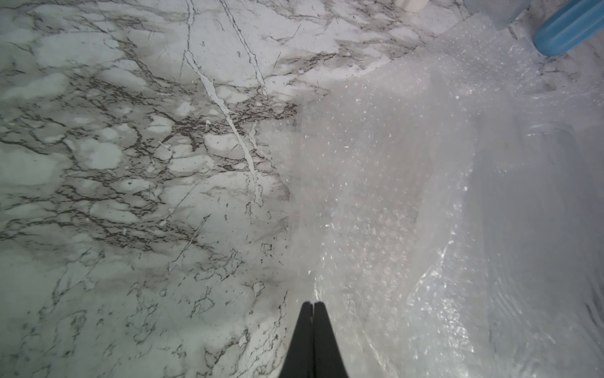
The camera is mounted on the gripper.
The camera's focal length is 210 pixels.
The surface at (x=119, y=317) appears at a camera distance of 0.14 metres.
The surface at (x=305, y=199) has a depth from the camera of 0.18 metres.
The camera is separated from the surface at (x=104, y=262) by 0.14 metres.
The surface at (x=305, y=266) sits 0.17 metres from the camera.
The surface at (x=271, y=117) appears at a camera distance of 0.20 metres.
The real-world distance between the surface at (x=305, y=199) and the surface at (x=119, y=317) is approximately 0.15 metres.
In this image, the depth of the surface at (x=58, y=155) is roughly 0.15 metres.
